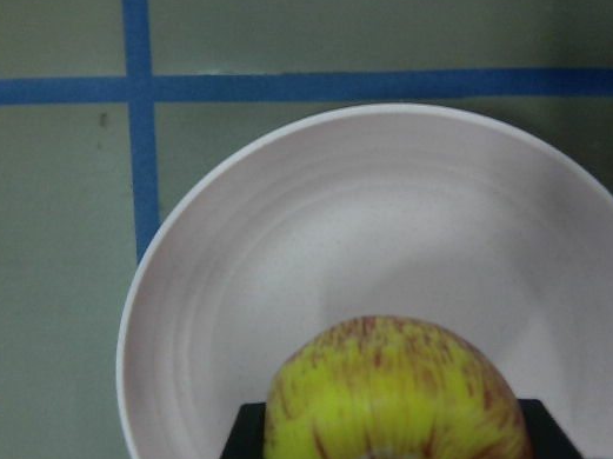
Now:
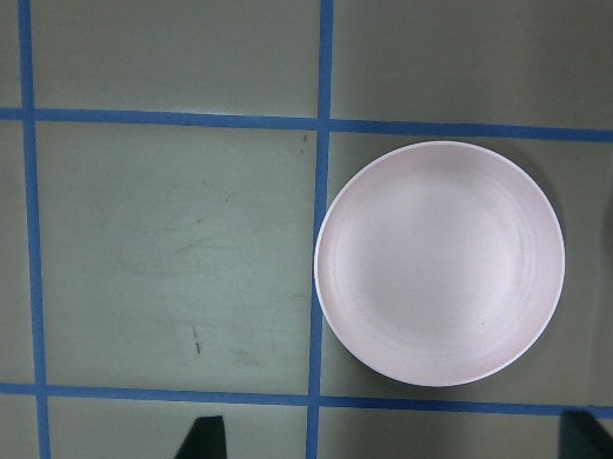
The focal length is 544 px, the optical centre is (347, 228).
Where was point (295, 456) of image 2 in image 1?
out of view
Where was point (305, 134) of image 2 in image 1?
[103, 111]
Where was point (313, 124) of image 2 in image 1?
[122, 91]
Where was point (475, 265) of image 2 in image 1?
hidden
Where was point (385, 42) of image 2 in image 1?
out of view
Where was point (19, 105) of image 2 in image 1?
out of view
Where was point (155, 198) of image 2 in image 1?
out of view
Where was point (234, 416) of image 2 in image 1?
out of view
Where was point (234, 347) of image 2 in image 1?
out of view
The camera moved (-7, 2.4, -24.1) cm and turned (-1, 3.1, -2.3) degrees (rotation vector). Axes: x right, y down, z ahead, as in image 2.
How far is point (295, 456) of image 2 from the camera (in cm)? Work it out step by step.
Same point in image 1: out of view, so can't triangulate
Estimated depth ~ 49.2 cm
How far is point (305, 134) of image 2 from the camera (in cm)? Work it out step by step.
Same point in image 1: (103, 111)
Lens distortion: small
With the camera's turn undone = (103, 111) rotated by (1, -3.1, 2.3) degrees = (71, 87)
Disparity in x = 71 - 305 = -234 px
Pixels from centre = 71 - 347 = -276 px
Depth = (focal length * move right - pixels from centre * move ahead) / disparity = (544 * (-7) - (-276) * (-24.1)) / (-234) = (-3808 - 6651.6) / (-234) = -10459.6 / (-234) = 44.7 cm
